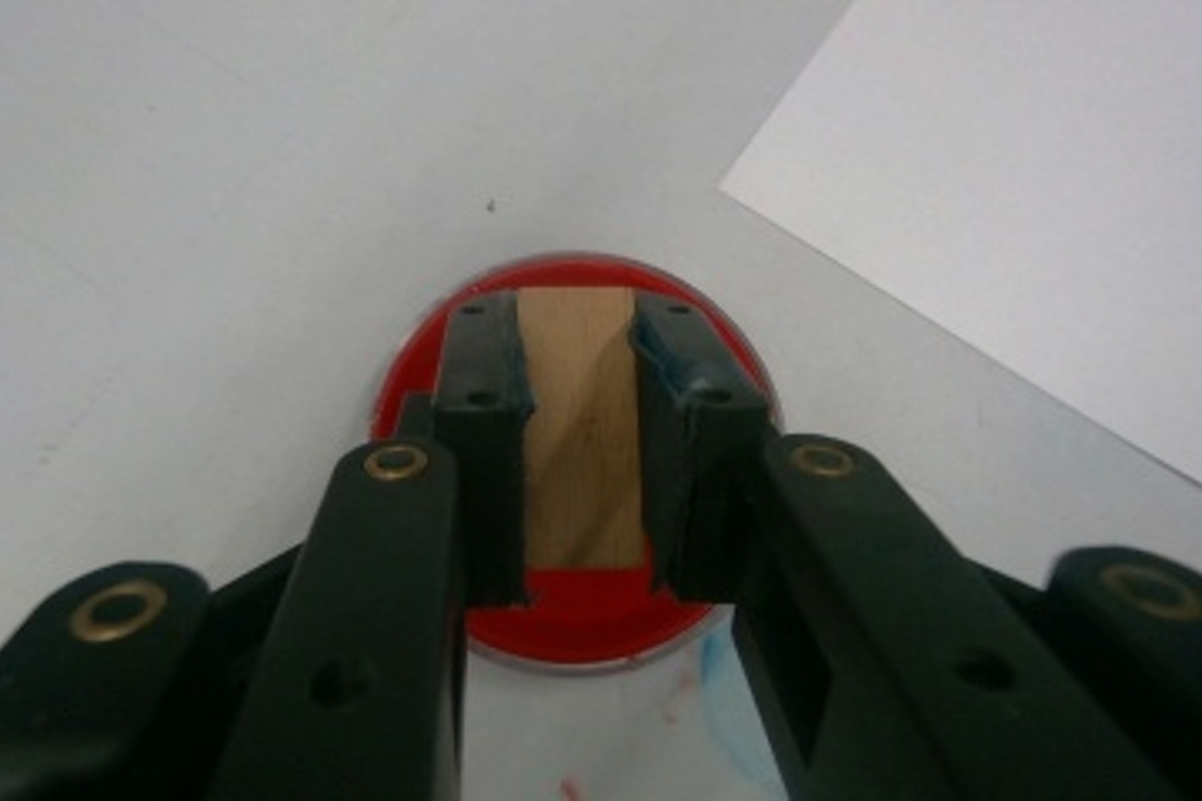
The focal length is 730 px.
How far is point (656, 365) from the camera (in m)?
0.092
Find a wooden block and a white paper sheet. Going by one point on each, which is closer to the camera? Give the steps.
Wooden block: pixel (582, 432), depth ≈ 10.0 cm
White paper sheet: pixel (989, 155), depth ≈ 15.5 cm
Comparison: 10.0 < 15.5
Closer: wooden block
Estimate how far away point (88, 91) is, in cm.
17.7
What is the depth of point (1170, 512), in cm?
13.8
